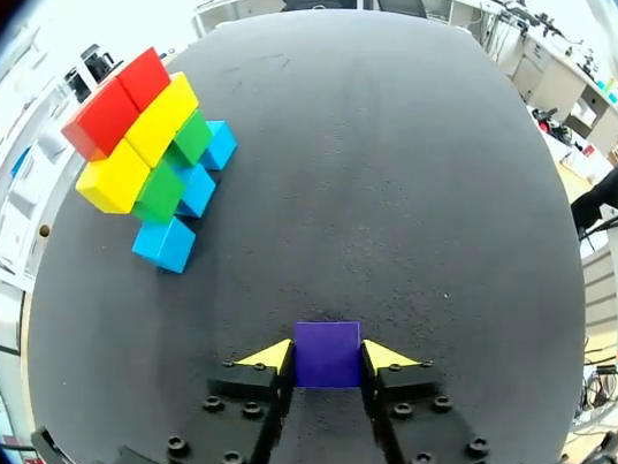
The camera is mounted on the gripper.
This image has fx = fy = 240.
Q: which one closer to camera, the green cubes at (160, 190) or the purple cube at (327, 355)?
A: purple cube
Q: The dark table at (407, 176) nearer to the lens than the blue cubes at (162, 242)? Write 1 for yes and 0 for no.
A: 0
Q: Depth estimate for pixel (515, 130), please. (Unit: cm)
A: 18.3
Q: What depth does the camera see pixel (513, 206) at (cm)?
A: 14.4
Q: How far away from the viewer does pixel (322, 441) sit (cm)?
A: 9.7
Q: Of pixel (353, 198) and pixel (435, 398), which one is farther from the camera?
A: pixel (353, 198)
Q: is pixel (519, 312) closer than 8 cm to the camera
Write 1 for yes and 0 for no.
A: 0
